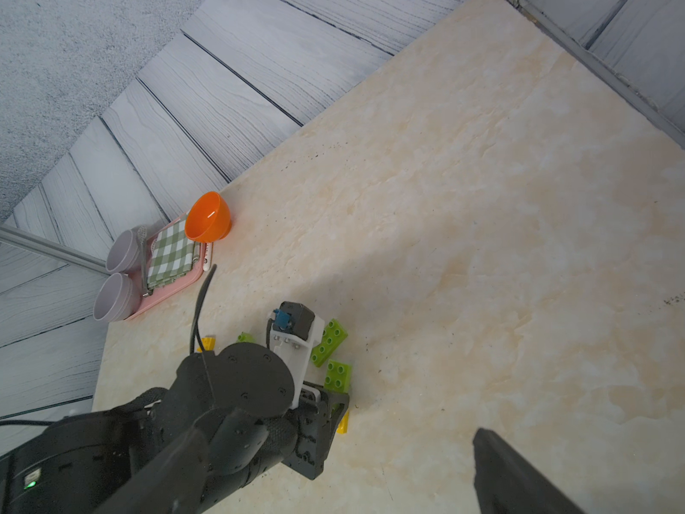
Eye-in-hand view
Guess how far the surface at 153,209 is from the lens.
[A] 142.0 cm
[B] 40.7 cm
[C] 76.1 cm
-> C
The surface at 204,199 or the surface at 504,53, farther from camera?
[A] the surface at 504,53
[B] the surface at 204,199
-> B
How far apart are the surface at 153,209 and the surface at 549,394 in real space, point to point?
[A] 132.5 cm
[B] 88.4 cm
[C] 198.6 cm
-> B
